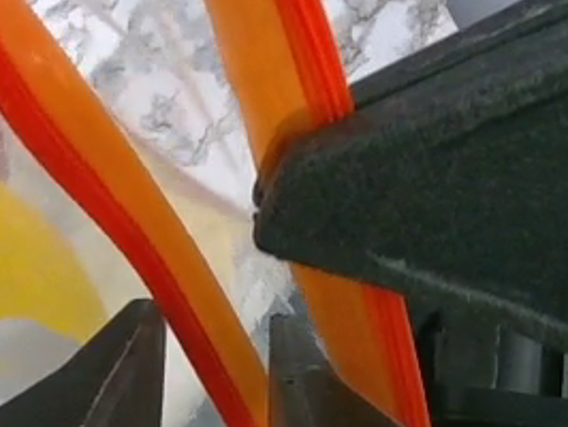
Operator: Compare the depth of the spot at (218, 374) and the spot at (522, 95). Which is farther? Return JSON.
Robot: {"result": "spot at (218, 374)"}
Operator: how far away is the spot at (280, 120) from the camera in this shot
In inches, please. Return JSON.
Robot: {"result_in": 3.6}
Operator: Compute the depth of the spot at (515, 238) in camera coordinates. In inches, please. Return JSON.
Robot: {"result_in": 3.7}
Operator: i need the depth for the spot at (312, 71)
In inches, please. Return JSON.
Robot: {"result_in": 3.5}
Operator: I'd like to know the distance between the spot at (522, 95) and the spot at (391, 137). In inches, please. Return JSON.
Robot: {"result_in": 0.5}
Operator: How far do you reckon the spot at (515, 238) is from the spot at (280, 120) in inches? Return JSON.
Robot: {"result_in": 1.2}
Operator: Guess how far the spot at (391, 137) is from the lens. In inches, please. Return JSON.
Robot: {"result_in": 3.4}
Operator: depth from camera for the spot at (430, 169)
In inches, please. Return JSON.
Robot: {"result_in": 3.5}
